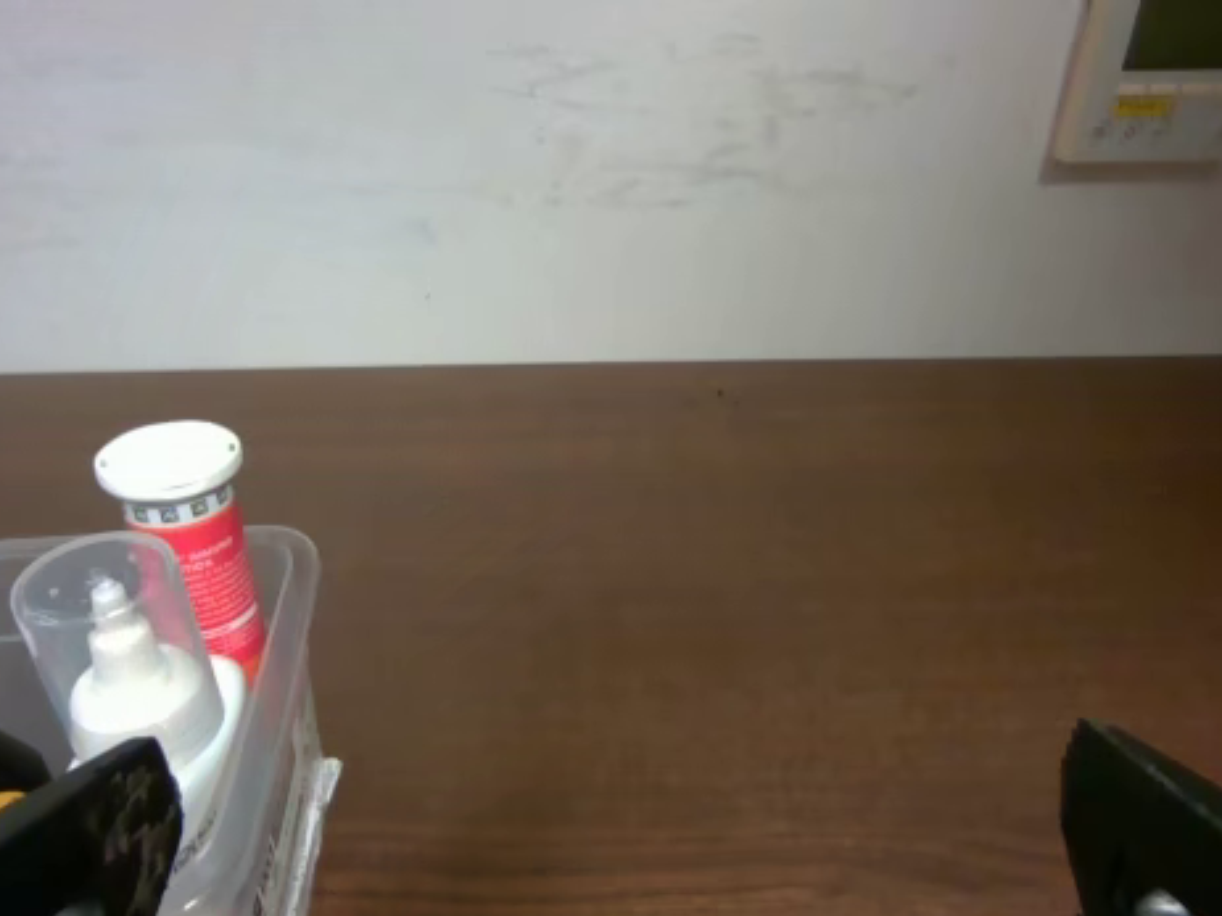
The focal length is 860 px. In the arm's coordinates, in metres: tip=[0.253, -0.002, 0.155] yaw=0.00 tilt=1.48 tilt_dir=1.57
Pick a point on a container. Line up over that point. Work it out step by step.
Container: at (236, 901)
Going straight down, the gripper lands: below the picture
Error right in the picture ≈ -0.073 m
Error up in the picture ≈ 0.045 m
Picture right, in the arm's axes = (cos(yaw), sin(yaw)) = (cos(0.00), sin(0.00)) = (1.000, 0.000)
Picture up, in the arm's axes = (-sin(yaw), cos(yaw)) = (0.000, 1.000)
Move = error right × picture right + error up × picture up = -0.073 × (1.000, 0.000) + 0.045 × (0.000, 1.000) = (-0.073, 0.045) m
Goal = tip + move = (0.253, -0.002) + (-0.073, 0.045) = (0.180, 0.043) m
Distance to move = √((-0.073)² + 0.045²) = 0.086 m
Lined up already (within 0.02 m)? 0.086 ≥ 0.02, so no
